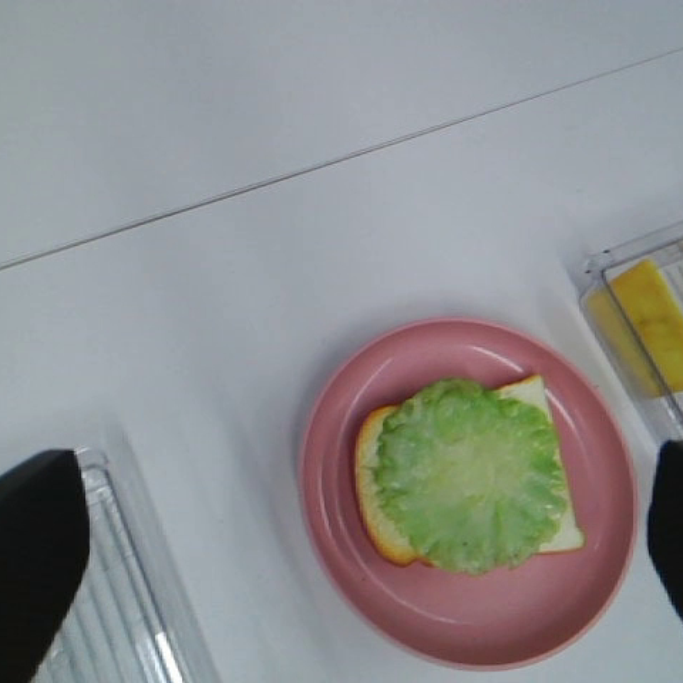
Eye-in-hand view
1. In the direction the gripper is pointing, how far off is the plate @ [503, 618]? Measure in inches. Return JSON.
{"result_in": 9}
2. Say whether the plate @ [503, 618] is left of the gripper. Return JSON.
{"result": false}
